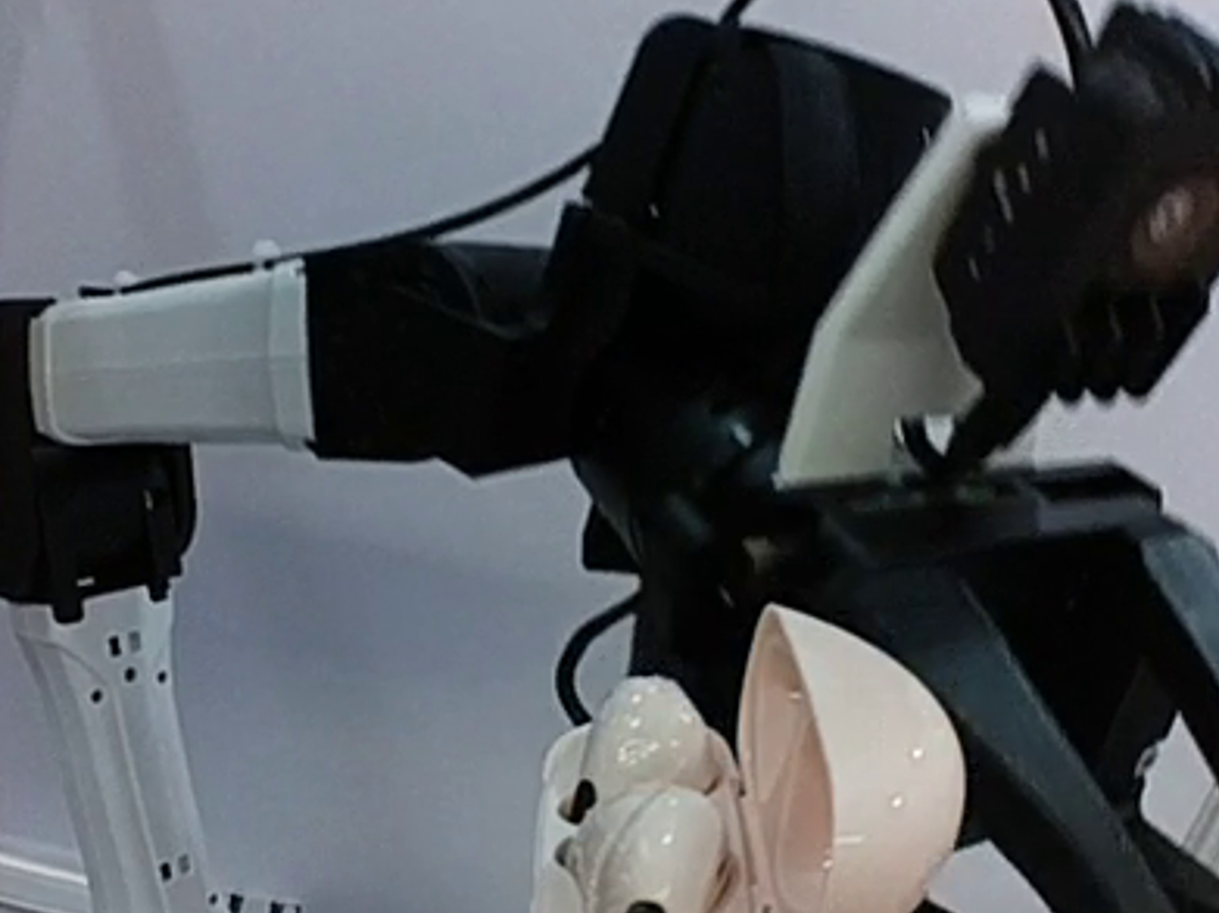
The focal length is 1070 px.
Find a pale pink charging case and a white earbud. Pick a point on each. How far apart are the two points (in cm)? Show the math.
Pale pink charging case: at (840, 802), depth ≈ 7.8 cm
White earbud: at (646, 852), depth ≈ 8.2 cm
Offset in the image plane ≈ 1.6 cm
Depth offset = 8.2 - 7.8 = 0.4 cm
Total distance = √(offset in the image plane² + depth offset²) = √(1.6² + 0.4²) = 1.6 cm
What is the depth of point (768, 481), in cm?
16.6
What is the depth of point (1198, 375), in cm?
66.1
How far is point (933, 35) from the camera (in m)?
0.566
